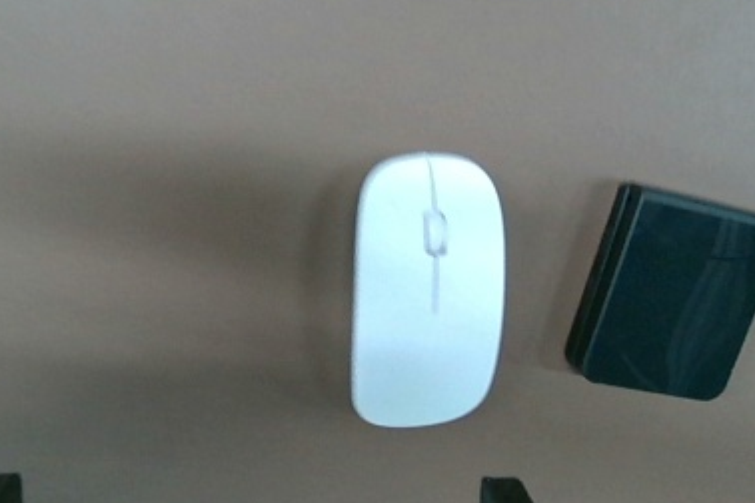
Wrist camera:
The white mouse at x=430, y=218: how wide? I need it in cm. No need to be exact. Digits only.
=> 6
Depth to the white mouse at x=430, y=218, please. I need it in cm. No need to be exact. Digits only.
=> 30
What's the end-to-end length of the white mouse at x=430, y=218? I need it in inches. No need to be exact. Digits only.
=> 4
